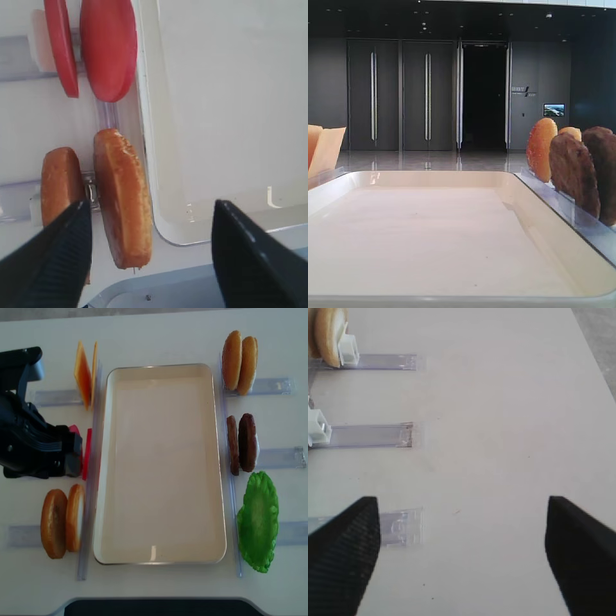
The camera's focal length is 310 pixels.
Q: Which has more distance from the camera: pixel <152, 180> or the bun halves at <122, 195>? Reply in plain English.
A: Pixel <152, 180> is further away.
Q: what is distance between the bun halves at <122, 195> and pixel <288, 200>
Reply in plain English.
A: The distance is about 19.8 cm.
Q: Which one is more in the foreground, pixel <258, 260> or pixel <104, 62>? Reply in plain English.
A: Pixel <258, 260> is nearer the lens.
Q: From the camera, how far is pixel <288, 200>? Reply in plain English.
A: About 30.9 cm.
Q: Find out if pixel <115, 235> is farther than 9 cm from the camera
Yes or no?
A: Yes.
Q: how far away is pixel <293, 258> from the camera in this shot
Reply in plain English.
A: Close to 7.9 cm.
Q: How distant is pixel <104, 62> from pixel <293, 258>? Reply in plain English.
A: That's roughly 16.7 cm.
